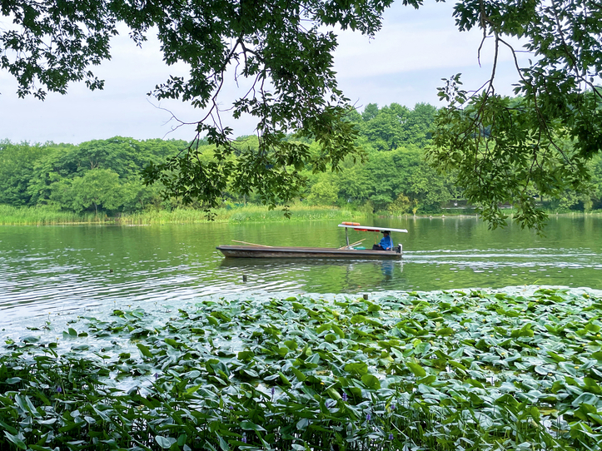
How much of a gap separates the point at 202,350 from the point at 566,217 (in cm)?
5029

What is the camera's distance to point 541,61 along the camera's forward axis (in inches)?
177

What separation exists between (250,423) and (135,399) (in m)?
0.94

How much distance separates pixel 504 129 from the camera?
16.3ft

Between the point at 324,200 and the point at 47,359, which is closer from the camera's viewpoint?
the point at 47,359

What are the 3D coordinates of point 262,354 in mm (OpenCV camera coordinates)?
(-363, 1182, 4706)

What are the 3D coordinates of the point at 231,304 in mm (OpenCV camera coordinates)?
(-1093, 1210, 7787)

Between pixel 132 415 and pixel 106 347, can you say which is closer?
pixel 132 415

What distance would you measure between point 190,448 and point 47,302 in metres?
10.0

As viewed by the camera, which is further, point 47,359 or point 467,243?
point 467,243

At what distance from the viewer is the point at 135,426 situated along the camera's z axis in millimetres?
2844

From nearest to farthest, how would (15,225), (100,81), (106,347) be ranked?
(106,347), (100,81), (15,225)

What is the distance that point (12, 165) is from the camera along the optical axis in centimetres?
5057

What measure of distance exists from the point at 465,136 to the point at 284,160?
1.85m

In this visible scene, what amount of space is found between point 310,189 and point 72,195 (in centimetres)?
2232

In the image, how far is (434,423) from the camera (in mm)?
3093

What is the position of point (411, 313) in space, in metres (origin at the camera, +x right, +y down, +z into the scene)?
(1.37, 1.09, 6.52)

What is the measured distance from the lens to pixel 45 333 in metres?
6.47

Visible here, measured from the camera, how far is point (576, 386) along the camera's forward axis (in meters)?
3.76

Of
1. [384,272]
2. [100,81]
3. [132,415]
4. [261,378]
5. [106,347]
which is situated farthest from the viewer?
[384,272]

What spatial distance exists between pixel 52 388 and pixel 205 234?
26707 mm

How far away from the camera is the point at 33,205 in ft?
159

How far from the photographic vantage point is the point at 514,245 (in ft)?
78.2
